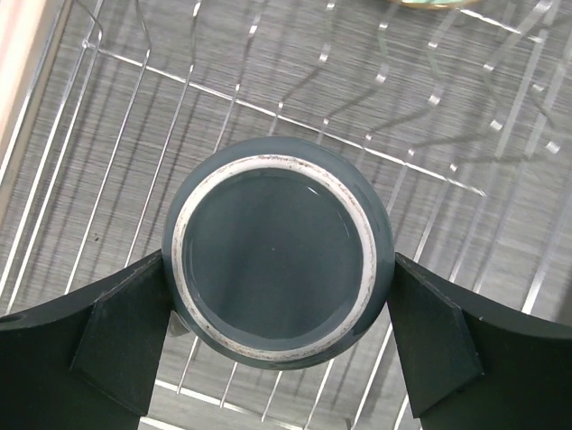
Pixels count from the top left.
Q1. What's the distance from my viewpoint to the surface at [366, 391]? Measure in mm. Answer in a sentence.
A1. The picture puts the surface at [366, 391] at a depth of 262 mm.

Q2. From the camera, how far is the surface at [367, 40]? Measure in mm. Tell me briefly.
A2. The depth of the surface at [367, 40] is 252 mm.

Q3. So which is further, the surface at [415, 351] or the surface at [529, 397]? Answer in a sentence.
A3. Of the surface at [415, 351] and the surface at [529, 397], the camera is farther from the surface at [415, 351].

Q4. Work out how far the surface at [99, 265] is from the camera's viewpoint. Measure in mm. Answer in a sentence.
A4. In camera coordinates, the surface at [99, 265] has a depth of 253 mm.

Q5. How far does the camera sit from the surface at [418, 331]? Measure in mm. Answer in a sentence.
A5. The surface at [418, 331] has a depth from the camera of 107 mm.

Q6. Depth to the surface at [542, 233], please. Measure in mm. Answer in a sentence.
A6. The estimated depth of the surface at [542, 233] from the camera is 262 mm.

